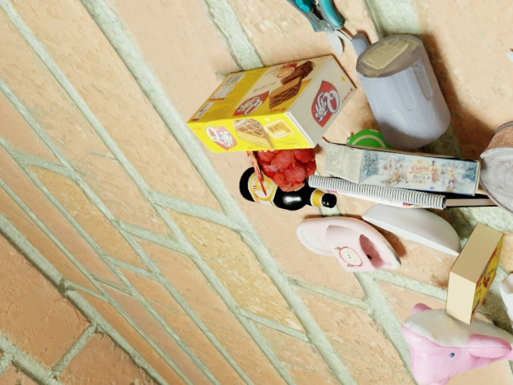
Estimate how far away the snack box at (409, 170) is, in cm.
90.3
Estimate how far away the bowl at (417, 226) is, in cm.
107.1
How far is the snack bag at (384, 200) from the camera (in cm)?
103.9
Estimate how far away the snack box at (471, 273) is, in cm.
107.1
